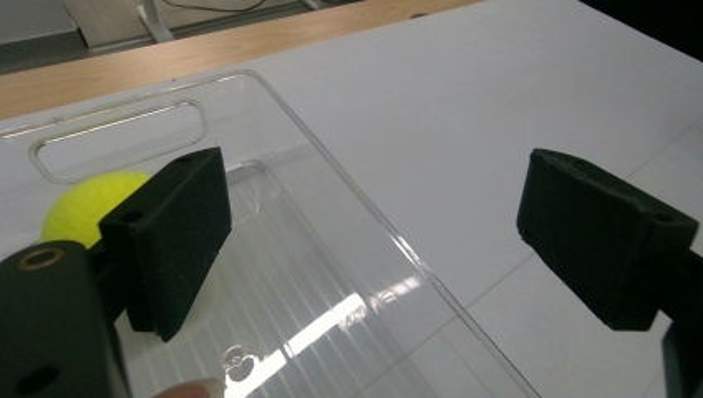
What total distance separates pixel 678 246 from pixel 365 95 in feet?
0.980

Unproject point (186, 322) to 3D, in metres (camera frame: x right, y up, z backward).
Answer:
(-0.087, -0.065, -0.188)

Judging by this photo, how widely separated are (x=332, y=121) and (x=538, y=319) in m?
0.212

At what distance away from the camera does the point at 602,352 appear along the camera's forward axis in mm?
211

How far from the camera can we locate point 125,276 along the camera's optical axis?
6.7cm

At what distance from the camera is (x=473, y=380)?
0.628 feet

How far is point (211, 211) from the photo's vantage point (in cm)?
8.9

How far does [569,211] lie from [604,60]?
0.494 meters

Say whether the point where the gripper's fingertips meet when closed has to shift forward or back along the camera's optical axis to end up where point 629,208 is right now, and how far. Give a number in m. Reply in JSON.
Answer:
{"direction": "back", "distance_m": 0.041}

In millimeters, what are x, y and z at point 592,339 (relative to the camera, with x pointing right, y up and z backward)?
(146, -84, -215)

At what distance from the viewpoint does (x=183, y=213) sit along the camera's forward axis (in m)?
0.077

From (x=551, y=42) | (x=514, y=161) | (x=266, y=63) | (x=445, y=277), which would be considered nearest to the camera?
(x=445, y=277)

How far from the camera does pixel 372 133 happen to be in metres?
0.306

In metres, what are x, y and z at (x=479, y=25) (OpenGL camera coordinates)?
(0.168, 0.227, -0.468)

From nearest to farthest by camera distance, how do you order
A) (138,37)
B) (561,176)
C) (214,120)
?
(561,176) < (214,120) < (138,37)

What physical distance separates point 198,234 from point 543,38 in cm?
52.7

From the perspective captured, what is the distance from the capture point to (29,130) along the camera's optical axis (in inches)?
6.57

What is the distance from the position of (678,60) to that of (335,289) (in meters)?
0.576

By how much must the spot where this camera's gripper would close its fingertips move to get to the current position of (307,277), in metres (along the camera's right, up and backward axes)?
(-0.031, -0.051, -0.106)

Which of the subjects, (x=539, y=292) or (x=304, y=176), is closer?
(x=539, y=292)

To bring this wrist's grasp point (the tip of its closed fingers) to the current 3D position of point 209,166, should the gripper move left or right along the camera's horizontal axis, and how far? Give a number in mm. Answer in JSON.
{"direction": "left", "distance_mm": 40}

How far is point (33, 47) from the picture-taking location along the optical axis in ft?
4.583

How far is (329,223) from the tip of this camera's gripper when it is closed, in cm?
13.7

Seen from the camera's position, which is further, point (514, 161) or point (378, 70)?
point (378, 70)

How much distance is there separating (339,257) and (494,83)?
27.5 cm

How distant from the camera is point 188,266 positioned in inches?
3.08

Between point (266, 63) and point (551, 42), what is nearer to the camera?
point (266, 63)
